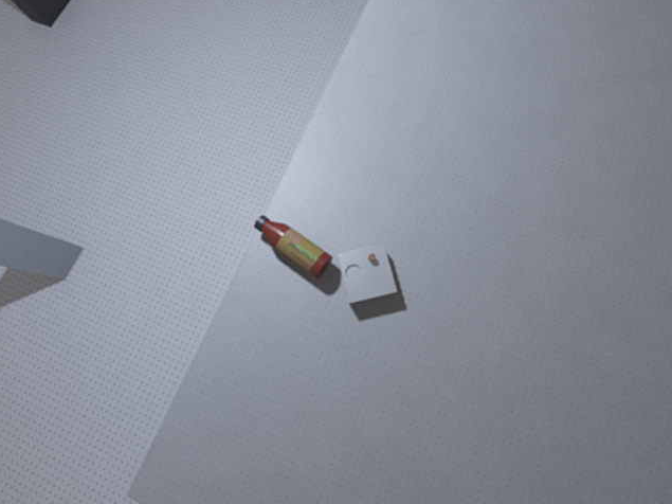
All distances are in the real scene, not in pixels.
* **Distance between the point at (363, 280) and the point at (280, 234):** 6.5 in
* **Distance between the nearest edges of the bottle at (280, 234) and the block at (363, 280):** 0.3 in
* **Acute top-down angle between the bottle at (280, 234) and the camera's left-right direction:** 36°
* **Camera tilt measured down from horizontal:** 76°
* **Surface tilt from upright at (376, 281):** 90°
